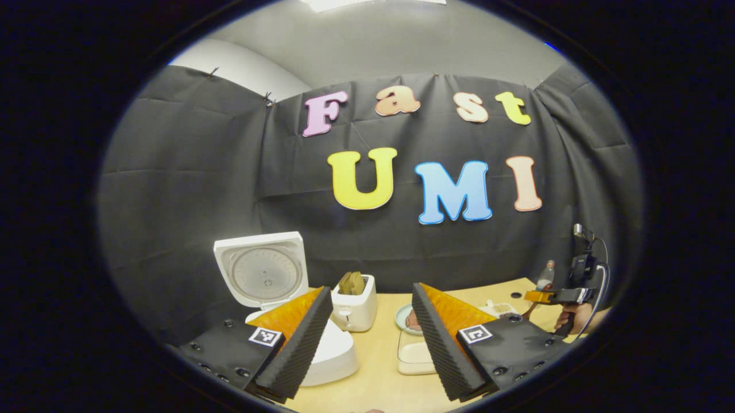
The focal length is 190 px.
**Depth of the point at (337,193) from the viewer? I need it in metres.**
About 0.916 metres from the camera.

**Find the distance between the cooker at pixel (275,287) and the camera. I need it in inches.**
The camera is 17.9 inches from the cooker at pixel (275,287).

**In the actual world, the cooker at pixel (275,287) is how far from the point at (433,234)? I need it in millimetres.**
Just about 693 millimetres.

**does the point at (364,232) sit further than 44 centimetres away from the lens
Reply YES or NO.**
YES

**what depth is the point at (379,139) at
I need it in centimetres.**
That's 87.6 centimetres.

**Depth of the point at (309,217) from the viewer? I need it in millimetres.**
Around 951 millimetres.

